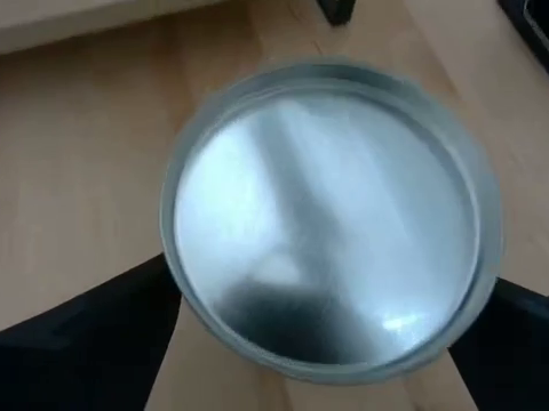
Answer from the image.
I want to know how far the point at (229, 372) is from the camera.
0.152 metres
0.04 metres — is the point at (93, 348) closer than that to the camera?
no
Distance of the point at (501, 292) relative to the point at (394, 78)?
0.054 metres
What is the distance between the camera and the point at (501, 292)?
0.080 metres
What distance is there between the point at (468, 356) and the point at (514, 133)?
0.158 metres
